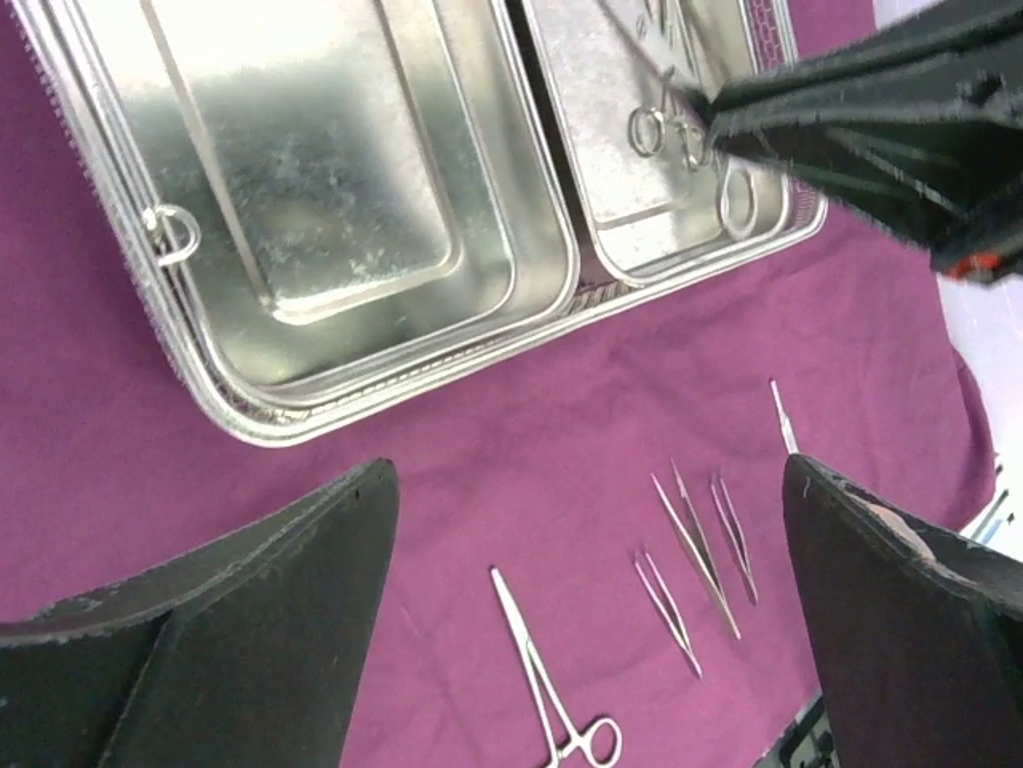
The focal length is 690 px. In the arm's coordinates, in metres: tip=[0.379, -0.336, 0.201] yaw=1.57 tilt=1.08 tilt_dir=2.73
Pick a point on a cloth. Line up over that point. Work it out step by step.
Cloth: pixel (79, 479)
Going straight down, the gripper lands at: (334, 452)
Gap right in the picture ≈ -0.088 m
Gap up in the picture ≈ -0.008 m
Picture right, in the arm's axes = (cos(yaw), sin(yaw)) = (cos(1.57), sin(1.57)) = (0.001, 1.000)
Picture up, in the arm's axes = (-sin(yaw), cos(yaw)) = (-1.000, 0.001)
Move = gap right × picture right + gap up × picture up = -0.088 × (0.001, 1.000) + (-0.008) × (-1.000, 0.001) = (0.008, -0.088) m
New position = tip + move = (0.379, -0.336) + (0.008, -0.088) = (0.387, -0.424) m
Distance to move = √(0.008² + (-0.088)²) = 0.088 m
Lined up already (within 0.02 m)? 0.088 ≥ 0.02, so no
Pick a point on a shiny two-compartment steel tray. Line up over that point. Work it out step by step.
Shiny two-compartment steel tray: pixel (309, 135)
Going straight down, the gripper lands at: (334, 452)
Gap right in the picture ≈ -0.016 m
Gap up in the picture ≈ 0.130 m
Picture right, in the arm's axes = (cos(yaw), sin(yaw)) = (cos(1.57), sin(1.57)) = (0.001, 1.000)
Picture up, in the arm's axes = (-sin(yaw), cos(yaw)) = (-1.000, 0.001)
Move = gap right × picture right + gap up × picture up = -0.016 × (0.001, 1.000) + 0.130 × (-1.000, 0.001) = (-0.130, -0.016) m
New position = tip + move = (0.379, -0.336) + (-0.130, -0.016) = (0.249, -0.352) m
Distance to move = √((-0.130)² + (-0.016)²) = 0.131 m
Lined up already (within 0.02 m)? 0.131 ≥ 0.02, so no
